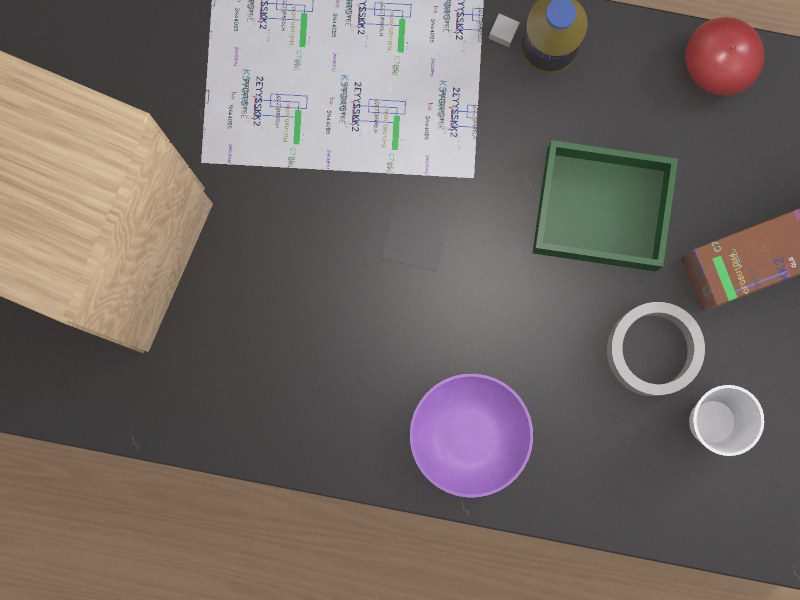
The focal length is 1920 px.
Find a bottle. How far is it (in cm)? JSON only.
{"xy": [553, 35], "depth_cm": 196.2}
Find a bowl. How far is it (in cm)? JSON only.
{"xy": [471, 435], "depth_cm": 206.0}
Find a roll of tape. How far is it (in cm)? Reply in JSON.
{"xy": [690, 337], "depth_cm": 203.6}
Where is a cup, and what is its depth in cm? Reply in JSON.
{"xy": [727, 420], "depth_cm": 206.1}
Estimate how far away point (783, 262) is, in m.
1.982
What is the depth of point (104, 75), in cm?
209.5
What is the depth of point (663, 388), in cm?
202.0
